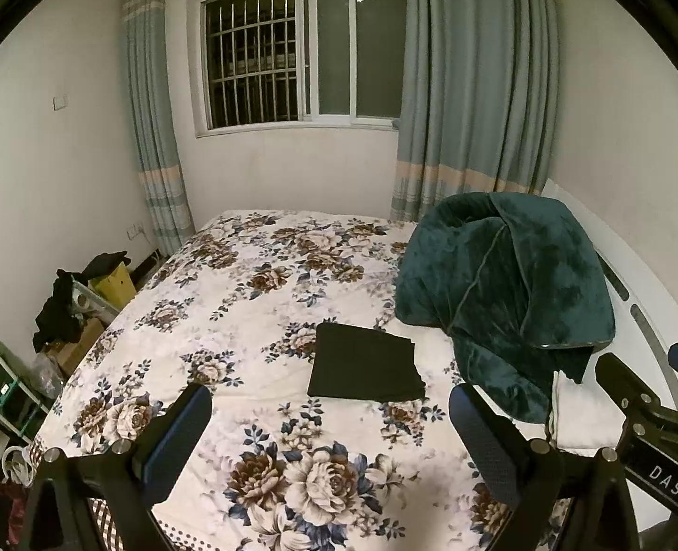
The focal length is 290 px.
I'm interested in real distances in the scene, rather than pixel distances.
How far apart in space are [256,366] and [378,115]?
1.199m

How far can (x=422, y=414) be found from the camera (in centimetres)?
54.3

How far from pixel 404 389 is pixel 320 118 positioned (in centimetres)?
124.7

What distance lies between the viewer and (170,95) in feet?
3.736

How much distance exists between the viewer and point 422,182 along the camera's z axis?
4.049 ft

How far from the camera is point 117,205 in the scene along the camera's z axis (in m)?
1.232

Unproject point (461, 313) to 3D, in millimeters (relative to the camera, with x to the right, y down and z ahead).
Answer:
(307, 91, 670)

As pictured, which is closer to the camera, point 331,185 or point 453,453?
point 453,453

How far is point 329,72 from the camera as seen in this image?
1.130m

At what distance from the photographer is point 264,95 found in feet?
4.220

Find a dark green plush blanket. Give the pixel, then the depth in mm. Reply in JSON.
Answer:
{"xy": [511, 300], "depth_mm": 649}

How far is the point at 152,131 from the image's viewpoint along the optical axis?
1167mm

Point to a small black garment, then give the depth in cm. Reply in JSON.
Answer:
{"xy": [365, 368], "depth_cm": 63.4}

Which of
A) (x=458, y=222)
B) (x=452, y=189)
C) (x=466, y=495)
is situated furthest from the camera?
(x=452, y=189)

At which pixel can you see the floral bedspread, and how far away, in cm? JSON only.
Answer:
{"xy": [252, 310], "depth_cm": 78.0}

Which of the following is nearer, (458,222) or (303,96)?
(458,222)

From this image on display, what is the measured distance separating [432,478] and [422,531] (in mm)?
112

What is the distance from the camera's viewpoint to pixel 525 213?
71.1cm

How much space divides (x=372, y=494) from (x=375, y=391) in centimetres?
23.0

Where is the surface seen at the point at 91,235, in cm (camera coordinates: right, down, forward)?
(-128.0, -24.4, 108.0)
